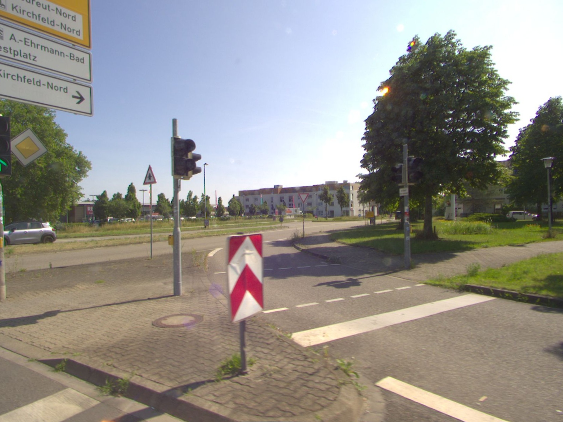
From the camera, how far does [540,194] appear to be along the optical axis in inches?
1300

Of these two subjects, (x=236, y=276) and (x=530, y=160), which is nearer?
(x=236, y=276)

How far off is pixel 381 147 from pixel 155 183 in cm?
1098

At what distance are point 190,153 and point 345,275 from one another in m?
5.38

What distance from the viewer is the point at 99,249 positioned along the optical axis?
59.9 ft

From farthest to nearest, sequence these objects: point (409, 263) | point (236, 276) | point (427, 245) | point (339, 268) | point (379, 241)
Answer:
point (379, 241), point (427, 245), point (339, 268), point (409, 263), point (236, 276)

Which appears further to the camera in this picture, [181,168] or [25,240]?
[25,240]

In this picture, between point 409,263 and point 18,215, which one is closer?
point 409,263

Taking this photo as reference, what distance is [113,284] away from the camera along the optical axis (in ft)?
27.2

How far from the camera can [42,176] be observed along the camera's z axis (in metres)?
39.4

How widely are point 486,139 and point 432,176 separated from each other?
9.24ft

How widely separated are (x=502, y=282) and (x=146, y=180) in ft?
38.9

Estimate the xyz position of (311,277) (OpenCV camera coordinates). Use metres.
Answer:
(0.80, 1.74, 9.30)

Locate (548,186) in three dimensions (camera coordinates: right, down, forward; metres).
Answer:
(24.94, -2.20, 33.41)

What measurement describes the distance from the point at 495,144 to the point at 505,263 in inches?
313

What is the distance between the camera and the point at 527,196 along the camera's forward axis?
34.5 m

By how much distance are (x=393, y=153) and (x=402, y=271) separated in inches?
381

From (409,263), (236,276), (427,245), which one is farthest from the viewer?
(427,245)

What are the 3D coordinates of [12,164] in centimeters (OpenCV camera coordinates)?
(-536, -89, 668)

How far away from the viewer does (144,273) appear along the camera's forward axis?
31.6 feet

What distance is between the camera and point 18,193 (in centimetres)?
3721

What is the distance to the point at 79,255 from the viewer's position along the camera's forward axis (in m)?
15.3

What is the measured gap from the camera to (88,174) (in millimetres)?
43513
